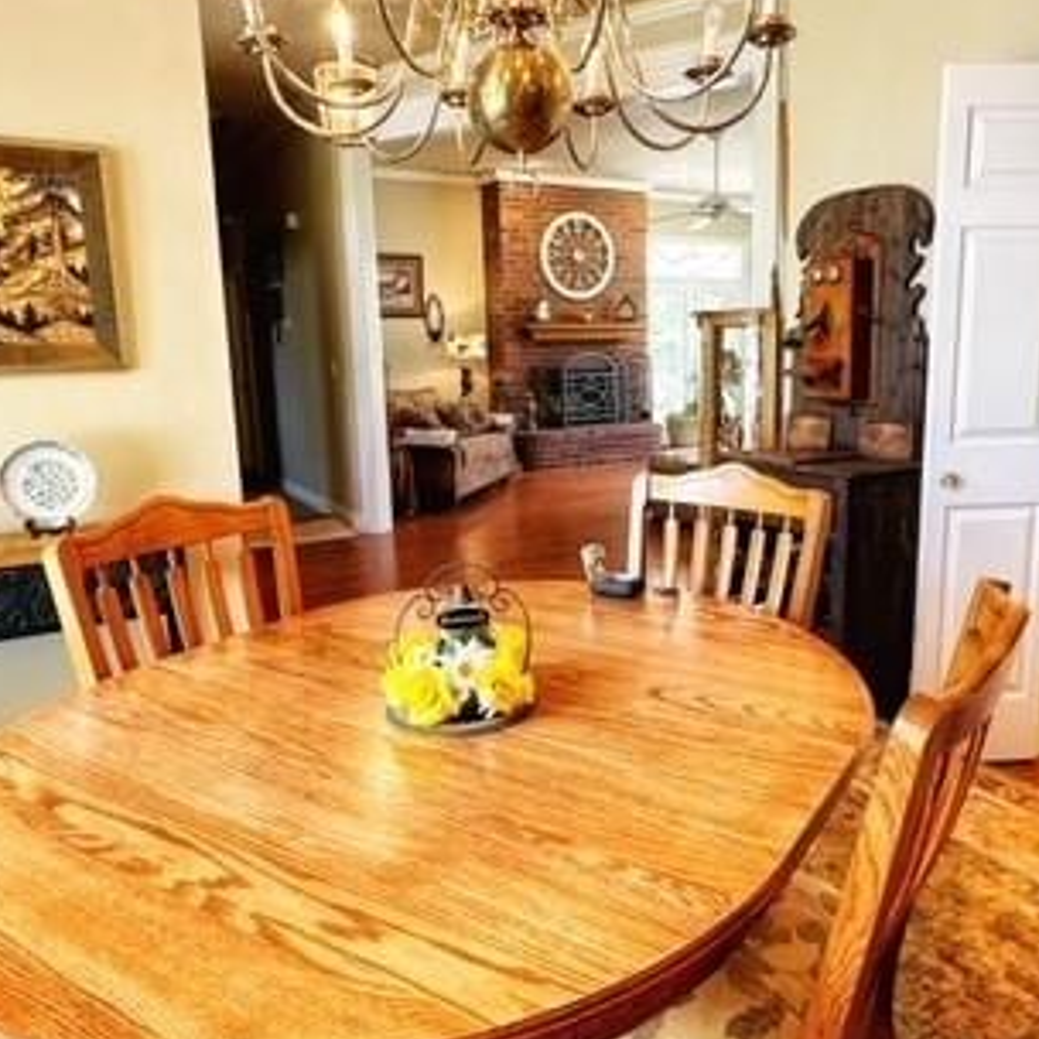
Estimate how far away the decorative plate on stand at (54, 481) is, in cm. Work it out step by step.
Edge pixels: (0, 483), (99, 483)
True span ≈ 28.7 cm
Span in pixels = 99 - 0 = 99 px
Focal length ≈ 890 px
Distance = focal length × true span / span in pixels = 890 × 28.7 / 99 = 258.0 cm
